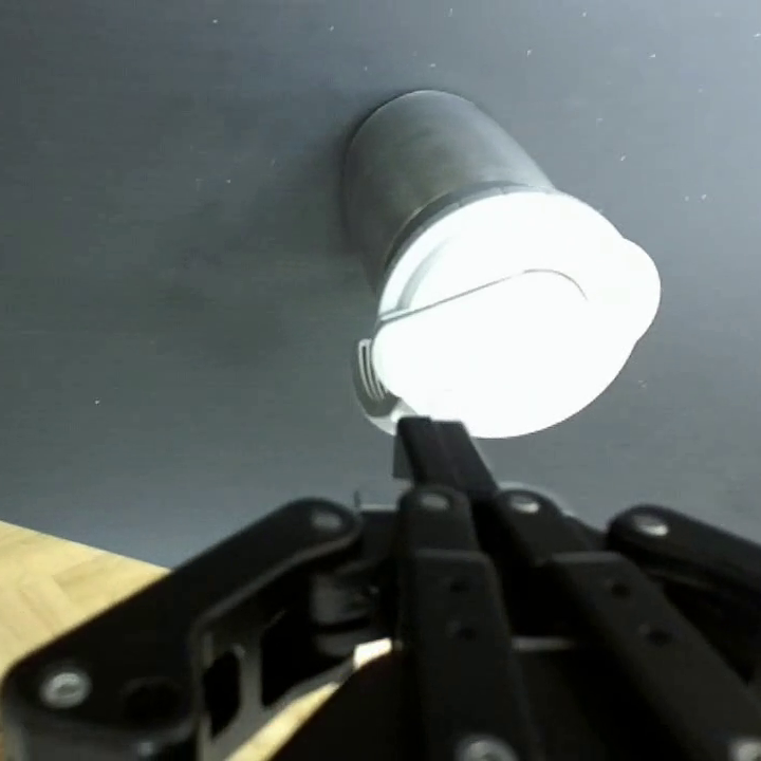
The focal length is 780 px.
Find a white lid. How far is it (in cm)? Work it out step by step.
Pixel: (519, 294)
Opposite edges: (384, 284), (635, 341)
Size in pixels = √((635 − 384)² + (341 − 284)²) = 257 px
Actual size ≈ 8.8 cm
Distance = focal length × actual size / size in pixels = 780 × 8.8 / 257 = 26.7 cm
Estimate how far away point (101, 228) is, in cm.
48.7
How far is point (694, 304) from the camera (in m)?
0.506
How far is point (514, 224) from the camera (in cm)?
24.1
